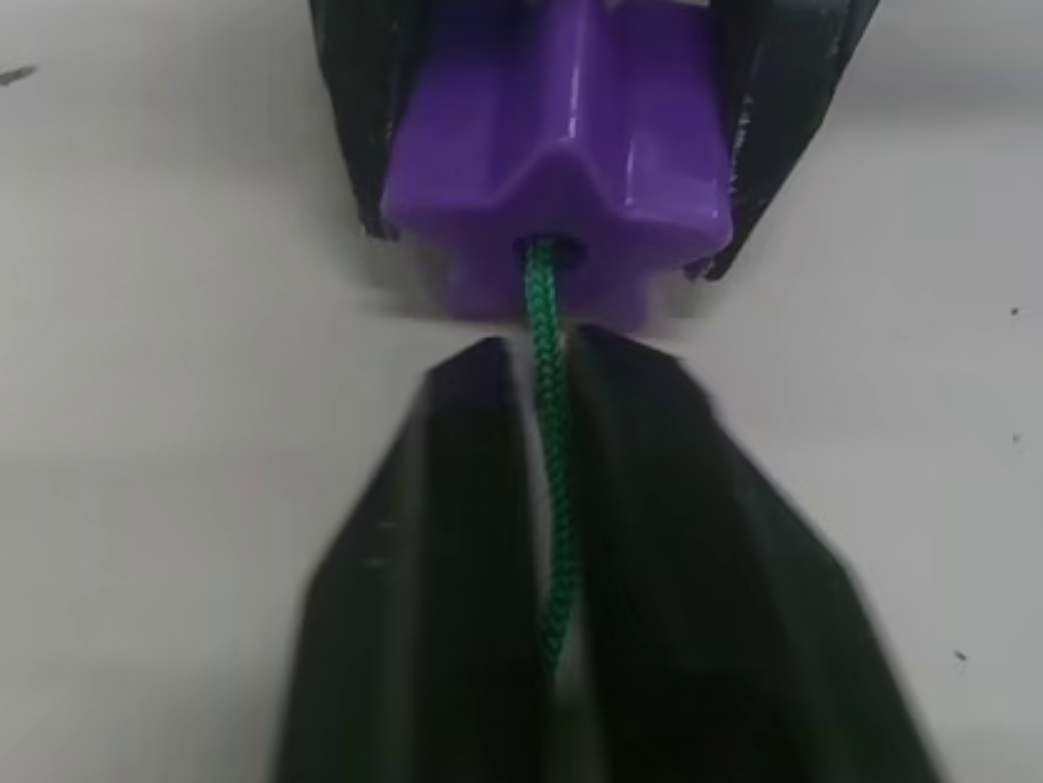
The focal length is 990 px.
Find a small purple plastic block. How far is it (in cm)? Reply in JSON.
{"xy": [561, 113], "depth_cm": 8.6}
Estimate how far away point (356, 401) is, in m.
0.10
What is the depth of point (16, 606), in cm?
9.0
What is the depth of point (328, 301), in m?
0.11
